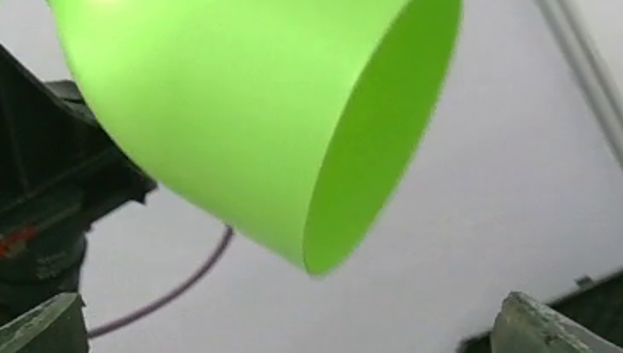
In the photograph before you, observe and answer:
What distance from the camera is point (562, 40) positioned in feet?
3.069

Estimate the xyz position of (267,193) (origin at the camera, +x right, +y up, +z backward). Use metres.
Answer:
(-0.010, -0.004, -0.170)

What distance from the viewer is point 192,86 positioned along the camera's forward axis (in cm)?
17.3

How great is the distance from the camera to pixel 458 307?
34.60 inches

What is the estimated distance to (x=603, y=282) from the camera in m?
0.819

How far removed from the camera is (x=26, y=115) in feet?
0.968

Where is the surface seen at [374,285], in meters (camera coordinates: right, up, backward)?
(0.073, -0.128, -0.859)

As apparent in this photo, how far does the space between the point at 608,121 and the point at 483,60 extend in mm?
177

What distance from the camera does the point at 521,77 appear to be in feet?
3.052

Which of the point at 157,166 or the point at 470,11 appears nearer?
the point at 157,166

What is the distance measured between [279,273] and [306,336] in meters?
0.079

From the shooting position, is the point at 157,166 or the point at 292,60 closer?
the point at 292,60

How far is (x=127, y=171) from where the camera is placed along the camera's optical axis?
351 millimetres

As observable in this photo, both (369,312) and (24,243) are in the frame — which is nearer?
(24,243)

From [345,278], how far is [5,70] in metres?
0.614

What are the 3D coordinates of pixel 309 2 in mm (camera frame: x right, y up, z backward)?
(-1, 38, -166)

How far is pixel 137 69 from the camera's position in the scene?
18.0cm

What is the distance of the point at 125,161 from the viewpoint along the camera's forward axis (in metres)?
0.350

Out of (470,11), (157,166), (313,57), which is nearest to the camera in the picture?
(313,57)

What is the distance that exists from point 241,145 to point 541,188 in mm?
809

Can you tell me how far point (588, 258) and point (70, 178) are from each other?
761mm

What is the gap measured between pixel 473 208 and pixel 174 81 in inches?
29.93

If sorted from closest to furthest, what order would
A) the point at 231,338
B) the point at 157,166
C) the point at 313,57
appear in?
the point at 313,57, the point at 157,166, the point at 231,338
